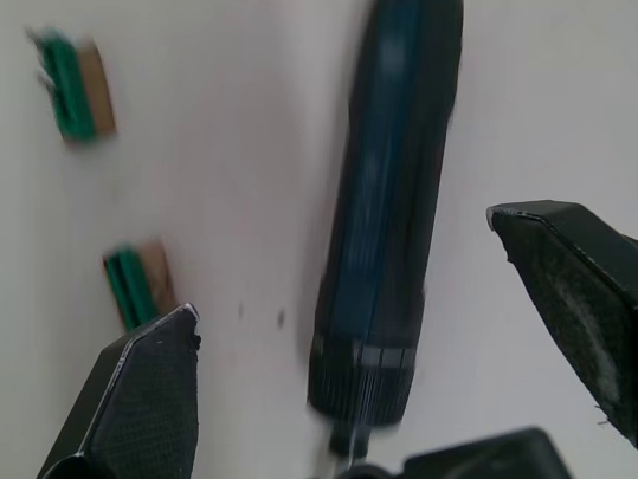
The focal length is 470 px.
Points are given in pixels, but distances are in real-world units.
How far would I have to move to get from the point at (102, 75) to the point at (336, 64) in a straight line? Round it.
9 cm
In this picture, how far from the camera is the point at (361, 215)? Round it.
Depth: 15 cm.
Given 30 cm, is the point at (225, 41) nearer the camera than that? Return a boolean.
True
the point at (336, 64) or the point at (195, 434) nearer to camera
Should be the point at (195, 434).
